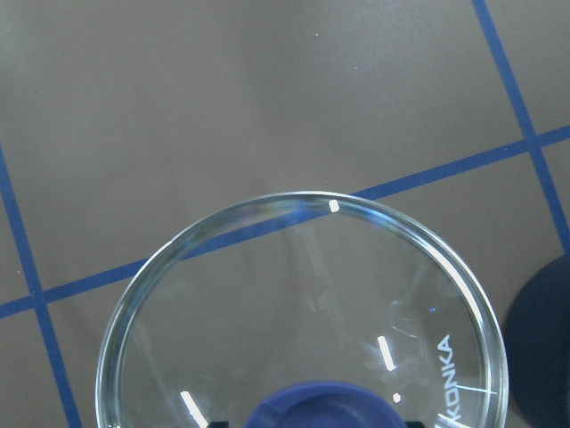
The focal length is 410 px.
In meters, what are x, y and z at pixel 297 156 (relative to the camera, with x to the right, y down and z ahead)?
(0.009, -0.046, 0.321)

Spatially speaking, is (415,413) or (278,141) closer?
(415,413)

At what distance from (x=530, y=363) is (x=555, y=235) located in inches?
4.19

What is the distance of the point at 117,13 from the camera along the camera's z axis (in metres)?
0.325

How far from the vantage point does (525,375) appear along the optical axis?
0.896 feet

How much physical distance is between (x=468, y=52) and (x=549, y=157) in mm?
104

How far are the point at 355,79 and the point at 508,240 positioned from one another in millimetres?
171

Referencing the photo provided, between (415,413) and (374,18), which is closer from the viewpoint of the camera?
(415,413)

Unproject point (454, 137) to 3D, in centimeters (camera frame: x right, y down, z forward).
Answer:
(13.2, -6.1, 32.2)

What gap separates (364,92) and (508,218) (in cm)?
14.8

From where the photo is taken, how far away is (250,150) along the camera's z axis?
32.1 centimetres

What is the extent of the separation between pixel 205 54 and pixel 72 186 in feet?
0.477

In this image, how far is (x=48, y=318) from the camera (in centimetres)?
31.6

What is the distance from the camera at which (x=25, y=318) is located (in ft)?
1.037

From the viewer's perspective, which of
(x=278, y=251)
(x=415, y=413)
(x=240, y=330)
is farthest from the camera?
(x=278, y=251)

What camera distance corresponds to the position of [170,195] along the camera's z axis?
1.049 feet

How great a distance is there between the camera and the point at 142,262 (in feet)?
1.042

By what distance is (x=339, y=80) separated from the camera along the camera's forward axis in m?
0.323

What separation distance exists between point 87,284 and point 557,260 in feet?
1.162

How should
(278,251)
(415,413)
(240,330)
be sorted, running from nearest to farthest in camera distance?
(415,413), (240,330), (278,251)

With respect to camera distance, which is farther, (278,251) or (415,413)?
(278,251)

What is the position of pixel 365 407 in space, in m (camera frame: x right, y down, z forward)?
(0.030, 0.072, 0.156)

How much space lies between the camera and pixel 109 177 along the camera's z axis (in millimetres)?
320
